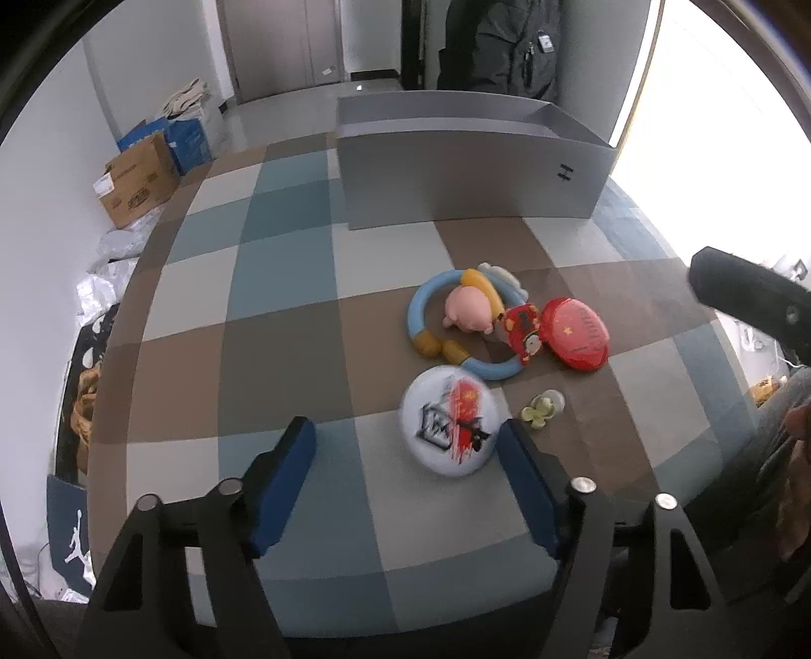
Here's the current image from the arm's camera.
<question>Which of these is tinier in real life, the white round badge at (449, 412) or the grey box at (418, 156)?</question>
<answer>the white round badge</answer>
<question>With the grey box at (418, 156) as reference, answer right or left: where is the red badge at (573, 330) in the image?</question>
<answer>right</answer>
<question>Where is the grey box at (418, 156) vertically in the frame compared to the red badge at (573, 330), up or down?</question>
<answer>up</answer>
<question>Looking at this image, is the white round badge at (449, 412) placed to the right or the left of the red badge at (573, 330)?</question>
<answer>left</answer>
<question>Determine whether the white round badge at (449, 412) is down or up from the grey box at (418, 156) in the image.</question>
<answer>down</answer>
